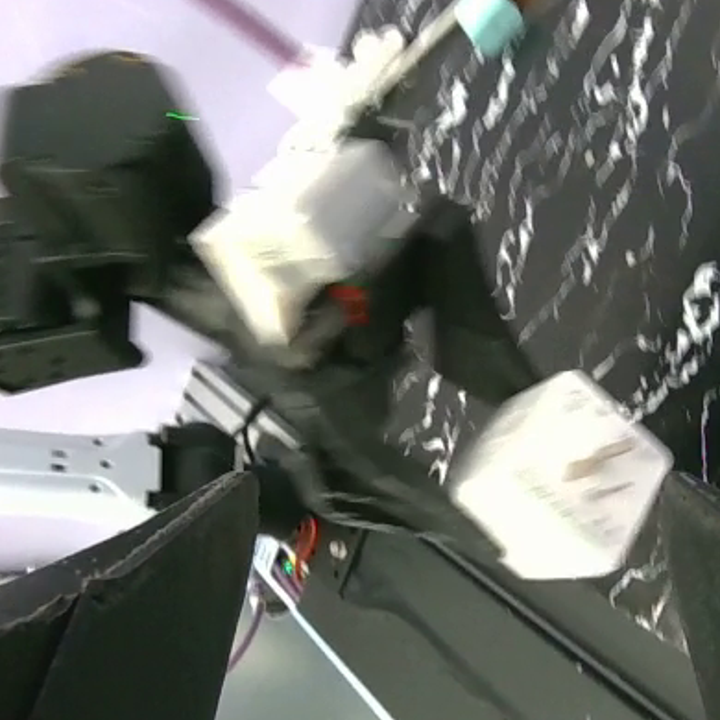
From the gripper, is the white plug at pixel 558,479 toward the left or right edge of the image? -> right
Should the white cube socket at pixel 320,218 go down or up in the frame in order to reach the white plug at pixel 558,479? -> down
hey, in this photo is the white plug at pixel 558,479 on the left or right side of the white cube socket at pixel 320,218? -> right
